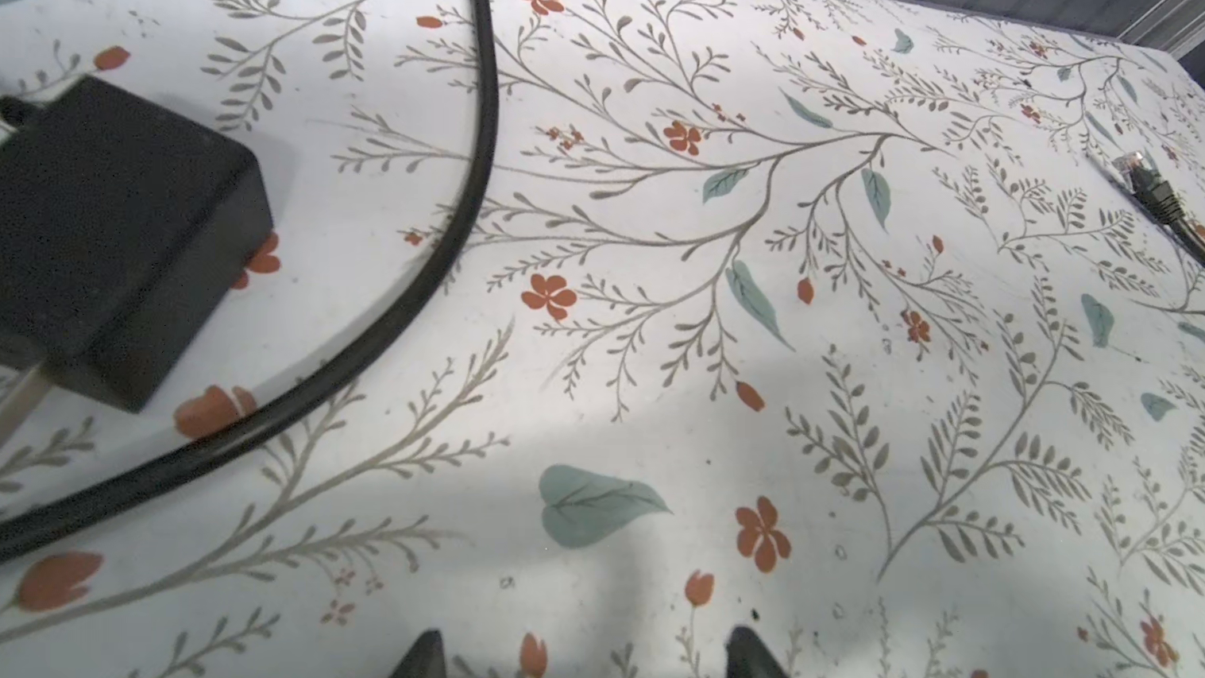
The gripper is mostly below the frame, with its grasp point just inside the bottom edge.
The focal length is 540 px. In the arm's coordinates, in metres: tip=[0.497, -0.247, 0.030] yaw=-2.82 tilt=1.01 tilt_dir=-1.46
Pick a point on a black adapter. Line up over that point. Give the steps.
Black adapter: pixel (72, 258)
Going straight down, the gripper lands at: (551, 667)
Offset right in the picture ≈ -0.091 m
Offset up in the picture ≈ 0.056 m
Picture right, in the arm's axes = (cos(yaw), sin(yaw)) = (cos(-2.82), sin(-2.82)) = (-0.949, -0.316)
Picture up, in the arm's axes = (-sin(yaw), cos(yaw)) = (0.316, -0.949)
Move = offset right · picture right + offset up · picture up = -0.091 · (-0.949, -0.316) + 0.056 · (0.316, -0.949) = (0.104, -0.024) m
Goal = tip + move = (0.497, -0.247) + (0.104, -0.024) = (0.601, -0.271) m
Length of the move = √(0.104² + (-0.024)²) = 0.107 m
Lined up before the move (within 0.02 m)? 0.107 ≥ 0.02, so no
